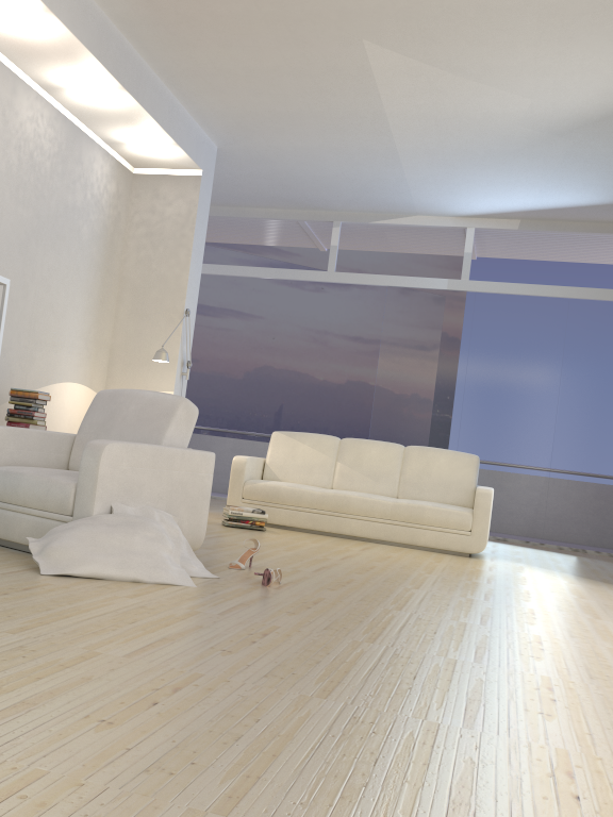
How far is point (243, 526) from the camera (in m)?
7.572
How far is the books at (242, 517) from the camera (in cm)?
758.4
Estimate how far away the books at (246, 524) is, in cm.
758.1
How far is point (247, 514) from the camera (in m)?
7.566
